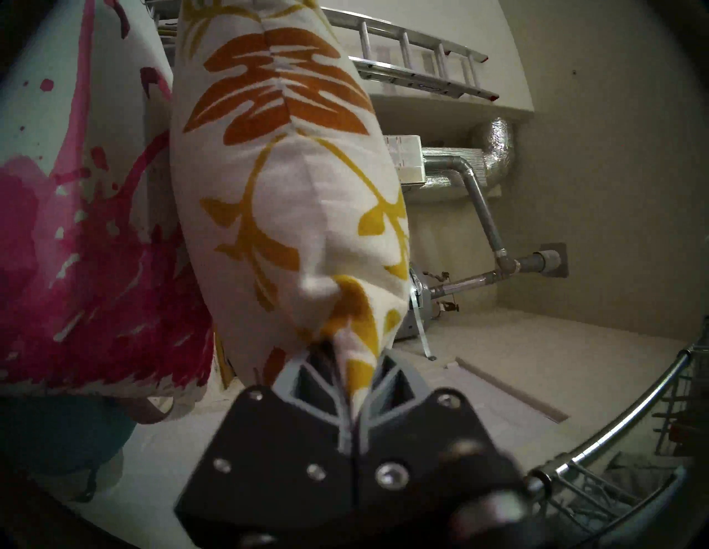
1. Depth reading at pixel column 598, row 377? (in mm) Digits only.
1101
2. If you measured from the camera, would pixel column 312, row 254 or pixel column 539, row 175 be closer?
pixel column 312, row 254
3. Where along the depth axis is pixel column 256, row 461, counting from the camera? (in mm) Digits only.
51
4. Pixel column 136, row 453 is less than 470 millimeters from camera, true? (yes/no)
no
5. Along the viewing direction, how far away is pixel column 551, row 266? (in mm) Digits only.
1992
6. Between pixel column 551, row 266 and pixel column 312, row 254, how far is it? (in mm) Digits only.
2507
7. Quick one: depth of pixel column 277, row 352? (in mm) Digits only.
96
